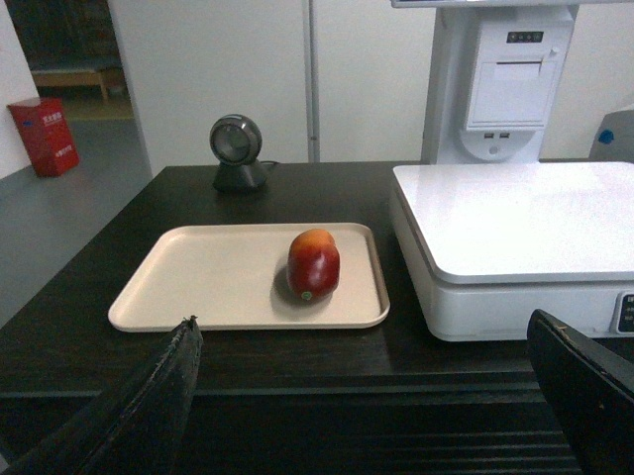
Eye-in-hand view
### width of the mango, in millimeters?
58 mm

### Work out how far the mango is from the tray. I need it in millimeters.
161 mm

